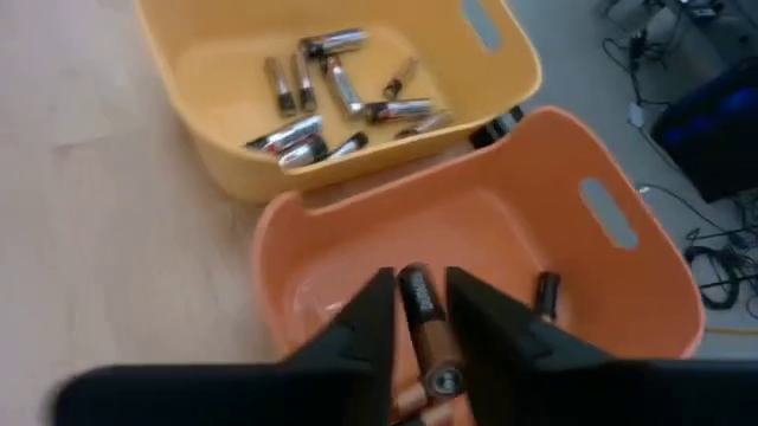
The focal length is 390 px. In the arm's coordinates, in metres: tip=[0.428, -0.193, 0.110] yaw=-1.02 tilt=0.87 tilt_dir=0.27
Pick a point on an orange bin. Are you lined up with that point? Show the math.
Orange bin: at (616, 260)
Going straight down, the gripper lands at: (418, 280)
Offset right in the picture ≈ 0.148 m
Offset up in the picture ≈ 0.042 m
Picture right, in the arm's axes = (cos(yaw), sin(yaw)) = (cos(-1.02), sin(-1.02)) = (0.523, -0.852)
Picture up, in the arm's axes = (-sin(yaw), cos(yaw)) = (0.852, 0.523)
Move = offset right × picture right + offset up × picture up = 0.148 × (0.523, -0.852) + 0.042 × (0.852, 0.523) = (0.113, -0.104) m
Goal = tip + move = (0.428, -0.193) + (0.113, -0.104) = (0.541, -0.297) m
Length of the move = √(0.113² + (-0.104)²) = 0.154 m
Lined up (within 0.02 m)? 0.154 ≥ 0.02, so no
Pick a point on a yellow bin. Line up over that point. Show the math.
Yellow bin: at (213, 58)
Going straight down, the gripper lands at: (418, 280)
Offset right in the picture ≈ -0.089 m
Offset up in the picture ≈ 0.160 m
Picture right, in the arm's axes = (cos(yaw), sin(yaw)) = (cos(-1.02), sin(-1.02)) = (0.523, -0.852)
Picture up, in the arm's axes = (-sin(yaw), cos(yaw)) = (0.852, 0.523)
Move = offset right × picture right + offset up × picture up = -0.089 × (0.523, -0.852) + 0.160 × (0.852, 0.523) = (0.090, 0.160) m
Goal = tip + move = (0.428, -0.193) + (0.090, 0.160) = (0.518, -0.033) m
Length of the move = √(0.090² + 0.160²) = 0.184 m
Lined up already (within 0.02 m)? 0.184 ≥ 0.02, so no
